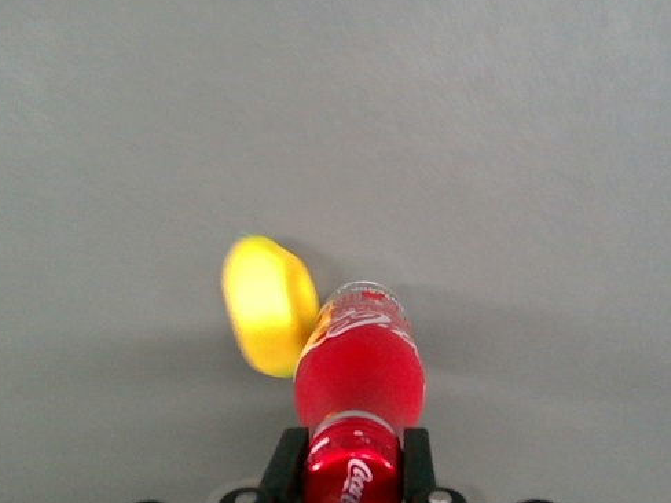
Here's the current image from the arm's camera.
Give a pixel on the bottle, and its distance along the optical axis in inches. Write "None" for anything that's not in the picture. (355, 422), 5 in
